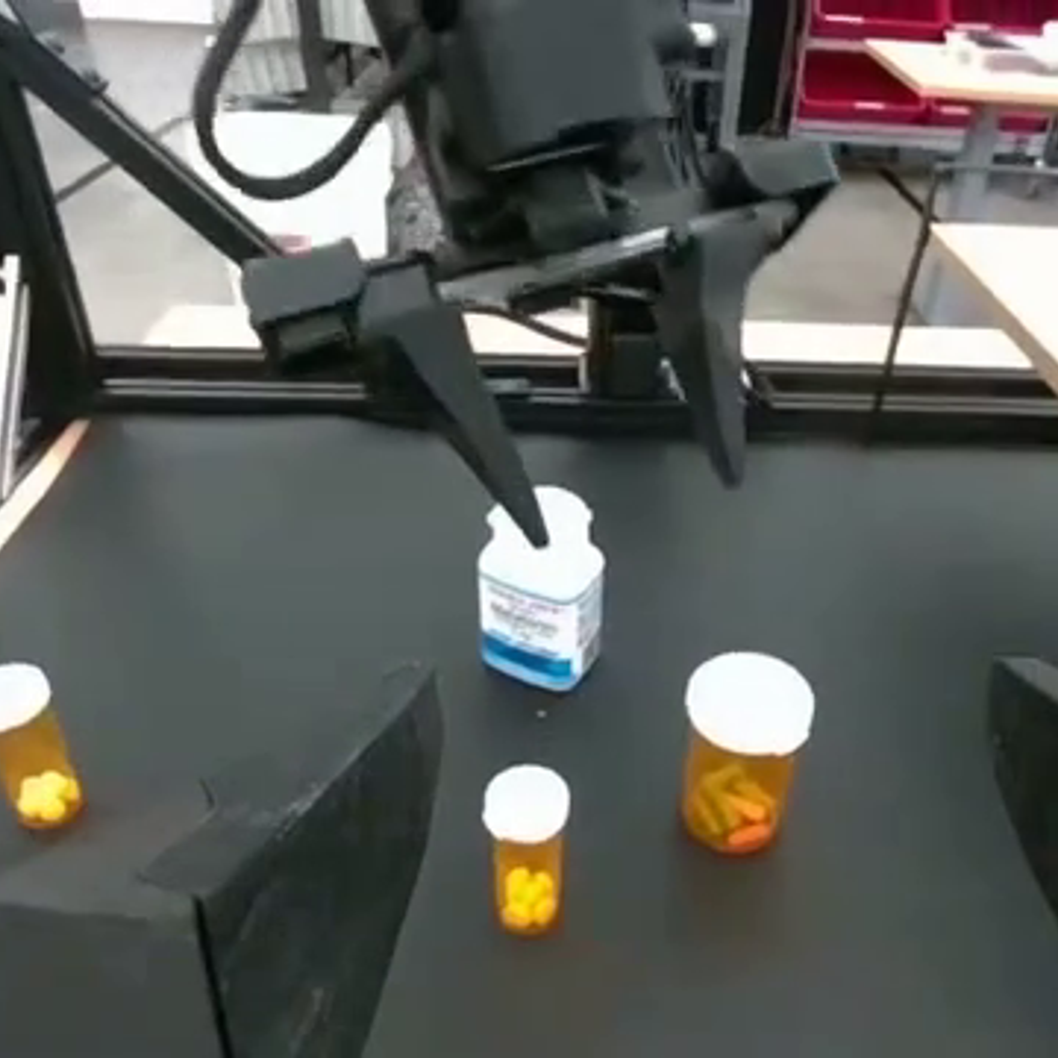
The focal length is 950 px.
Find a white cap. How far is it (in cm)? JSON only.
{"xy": [750, 695], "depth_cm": 34.6}
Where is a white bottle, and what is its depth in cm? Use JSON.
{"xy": [542, 583], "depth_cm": 39.8}
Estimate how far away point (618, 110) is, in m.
0.242
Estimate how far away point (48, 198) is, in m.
0.541
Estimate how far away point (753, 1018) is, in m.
0.315
